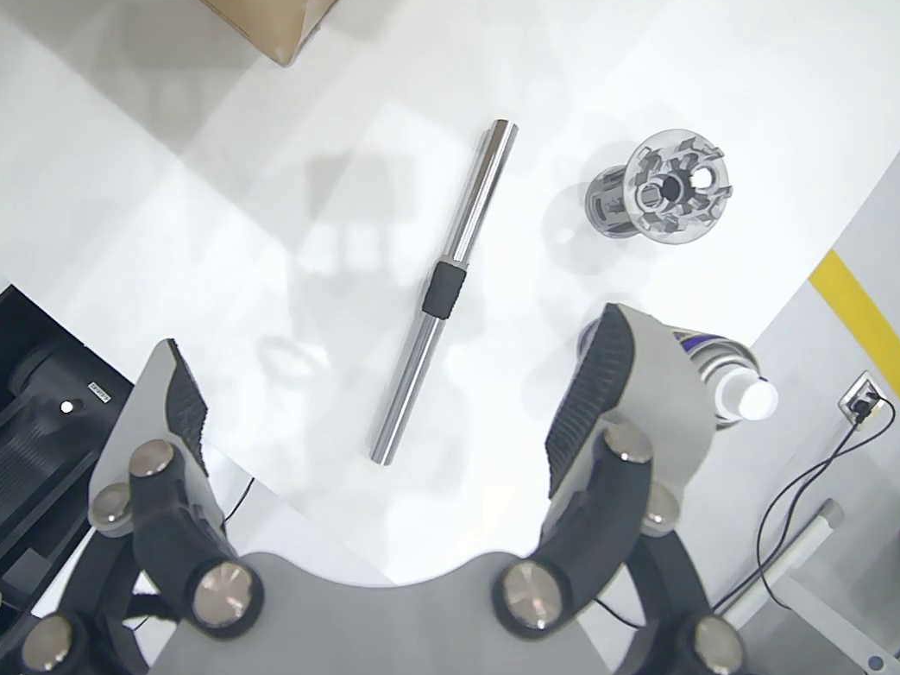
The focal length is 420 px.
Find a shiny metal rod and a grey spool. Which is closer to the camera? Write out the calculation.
Shiny metal rod: pixel (445, 286), depth ≈ 25.0 cm
Grey spool: pixel (655, 194), depth ≈ 21.0 cm
Compare the depths: 21.0 < 25.0
Closer to the camera: grey spool
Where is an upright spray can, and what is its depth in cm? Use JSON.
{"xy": [728, 381], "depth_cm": 16.8}
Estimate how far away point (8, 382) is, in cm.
60.8
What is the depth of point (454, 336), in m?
0.27
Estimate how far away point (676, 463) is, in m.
0.08
